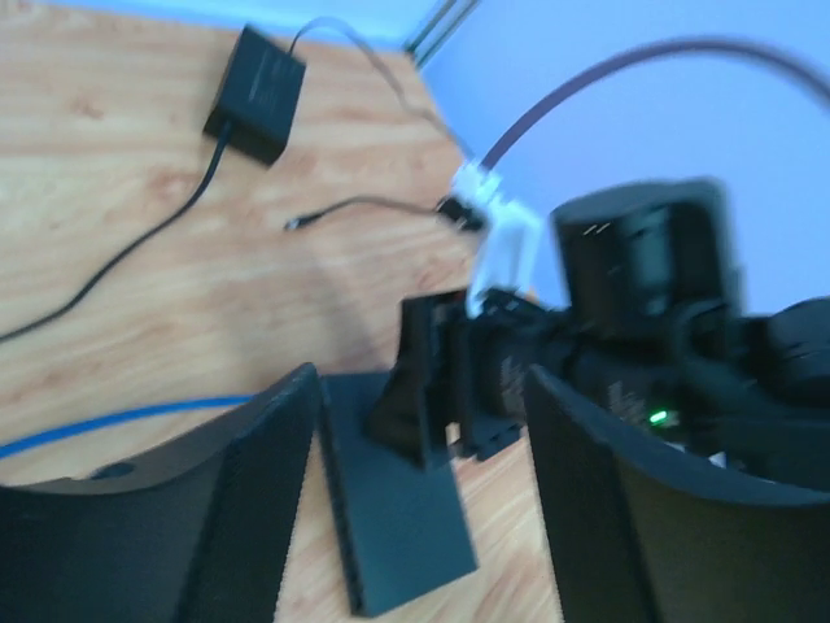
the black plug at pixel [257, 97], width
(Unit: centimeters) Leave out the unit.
5.9

